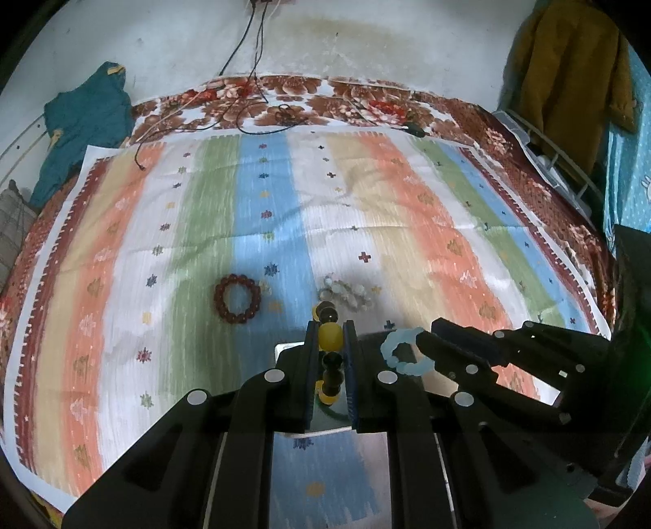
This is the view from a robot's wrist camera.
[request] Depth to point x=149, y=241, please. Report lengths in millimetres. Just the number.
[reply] 346
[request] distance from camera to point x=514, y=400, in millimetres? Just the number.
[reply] 80
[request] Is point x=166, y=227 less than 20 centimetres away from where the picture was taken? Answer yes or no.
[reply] no
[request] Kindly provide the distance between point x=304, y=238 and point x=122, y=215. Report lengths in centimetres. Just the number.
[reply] 38.6
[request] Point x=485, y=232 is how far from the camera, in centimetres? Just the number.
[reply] 48.5
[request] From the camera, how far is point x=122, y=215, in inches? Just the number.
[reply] 14.5
